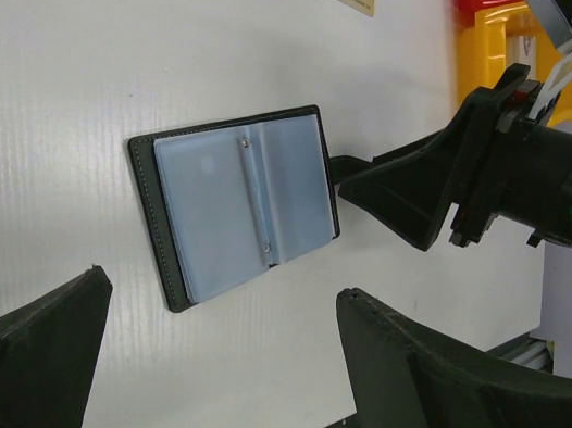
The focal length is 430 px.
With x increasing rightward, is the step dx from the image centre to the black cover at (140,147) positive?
No.
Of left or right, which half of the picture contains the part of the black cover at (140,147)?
Left.
